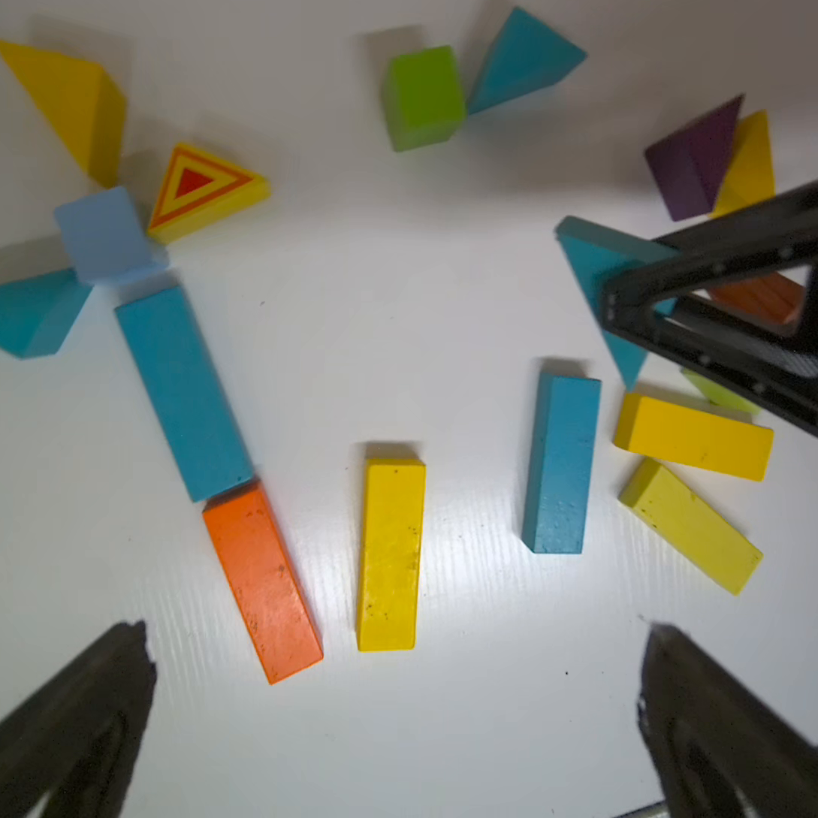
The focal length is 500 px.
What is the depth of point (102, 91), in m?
0.20
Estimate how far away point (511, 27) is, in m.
0.23
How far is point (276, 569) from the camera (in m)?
0.24
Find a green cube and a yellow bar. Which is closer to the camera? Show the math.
Green cube: pixel (424, 106), depth ≈ 22.1 cm
Yellow bar: pixel (394, 475), depth ≈ 25.0 cm
Compare the depths: 22.1 < 25.0
Closer to the camera: green cube
